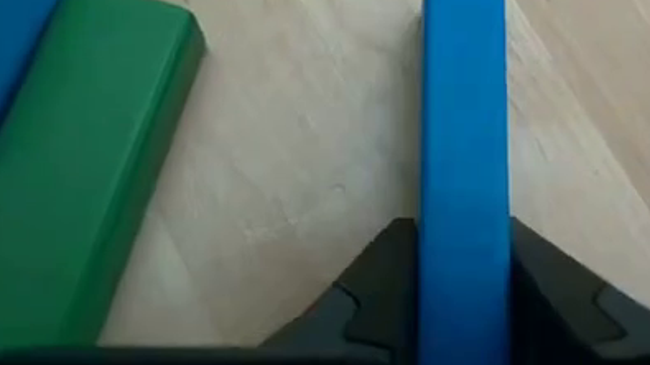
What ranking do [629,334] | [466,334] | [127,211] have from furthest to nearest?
1. [127,211]
2. [466,334]
3. [629,334]

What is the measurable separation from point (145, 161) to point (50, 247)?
2.0 centimetres

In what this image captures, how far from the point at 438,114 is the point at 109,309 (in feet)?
0.234

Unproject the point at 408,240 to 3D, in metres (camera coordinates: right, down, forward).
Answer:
(0.015, 0.010, 0.093)

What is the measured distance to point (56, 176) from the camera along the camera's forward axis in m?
0.098

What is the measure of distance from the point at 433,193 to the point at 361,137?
3.3 cm

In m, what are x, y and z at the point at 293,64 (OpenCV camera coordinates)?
(-0.006, -0.026, 0.117)

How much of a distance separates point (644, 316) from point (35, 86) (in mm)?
103

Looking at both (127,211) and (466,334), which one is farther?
(127,211)

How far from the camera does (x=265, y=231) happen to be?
0.111 metres

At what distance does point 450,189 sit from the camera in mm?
86

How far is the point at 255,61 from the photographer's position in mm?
117

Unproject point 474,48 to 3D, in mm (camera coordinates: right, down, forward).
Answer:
(26, -23, 89)

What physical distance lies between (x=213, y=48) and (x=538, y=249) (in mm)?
78

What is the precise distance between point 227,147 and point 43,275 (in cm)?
3.9

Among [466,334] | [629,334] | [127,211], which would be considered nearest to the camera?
[629,334]

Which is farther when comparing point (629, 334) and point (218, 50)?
point (218, 50)

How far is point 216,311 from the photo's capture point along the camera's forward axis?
10.9 cm

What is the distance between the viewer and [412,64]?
0.118 meters

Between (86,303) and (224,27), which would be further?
(224,27)

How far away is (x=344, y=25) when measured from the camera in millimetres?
119

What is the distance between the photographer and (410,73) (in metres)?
0.118

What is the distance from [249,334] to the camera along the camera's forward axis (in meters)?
0.108
